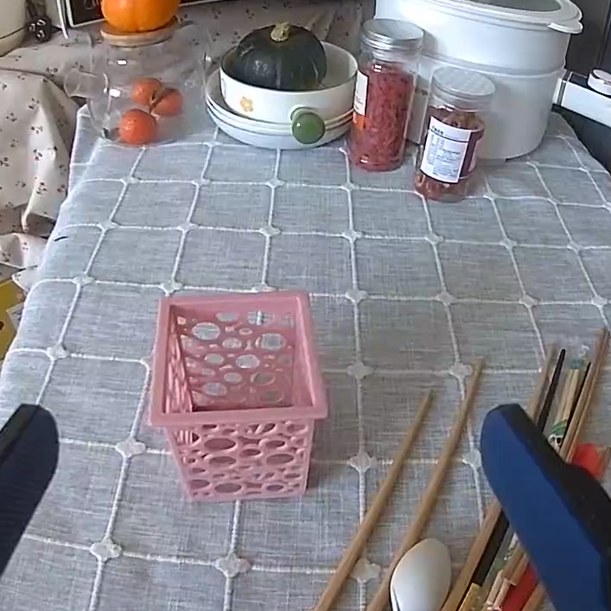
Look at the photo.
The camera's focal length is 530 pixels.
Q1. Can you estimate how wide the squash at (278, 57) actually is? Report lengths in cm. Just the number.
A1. 10.4

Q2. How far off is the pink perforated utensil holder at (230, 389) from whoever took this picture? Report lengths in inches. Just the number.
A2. 12.4

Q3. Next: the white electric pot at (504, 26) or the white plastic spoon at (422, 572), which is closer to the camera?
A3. white plastic spoon

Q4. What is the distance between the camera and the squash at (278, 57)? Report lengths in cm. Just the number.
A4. 50.8

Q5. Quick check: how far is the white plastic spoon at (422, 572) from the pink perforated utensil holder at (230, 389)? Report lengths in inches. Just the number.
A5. 6.1

